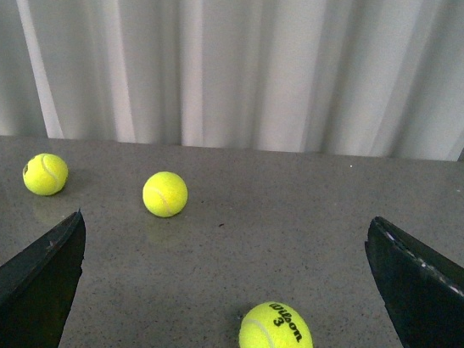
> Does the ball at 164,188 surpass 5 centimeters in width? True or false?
true
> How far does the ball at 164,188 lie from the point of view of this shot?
About 49.7 centimeters.
